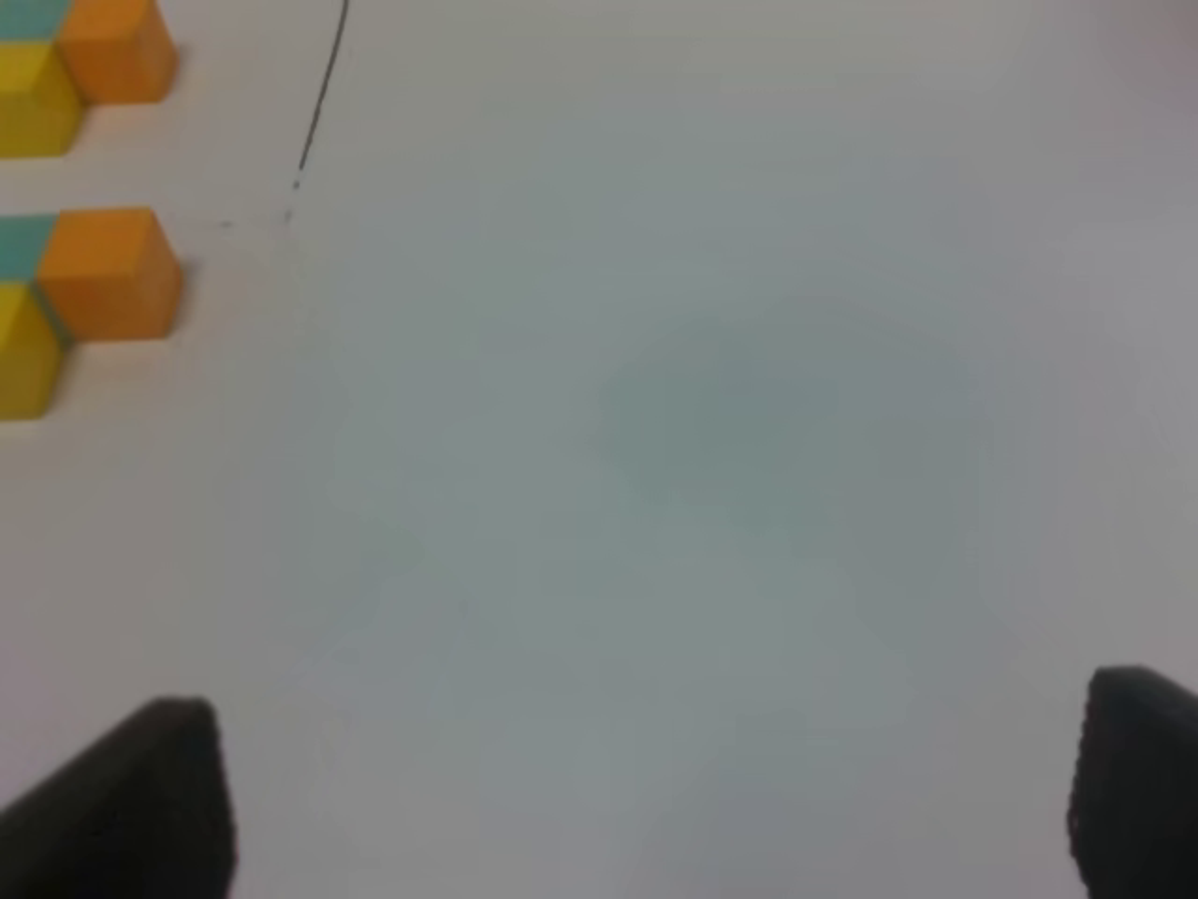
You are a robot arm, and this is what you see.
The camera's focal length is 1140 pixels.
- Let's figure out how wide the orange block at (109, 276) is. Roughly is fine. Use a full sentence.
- Measured across, the orange block at (109, 276) comes to 60 mm.
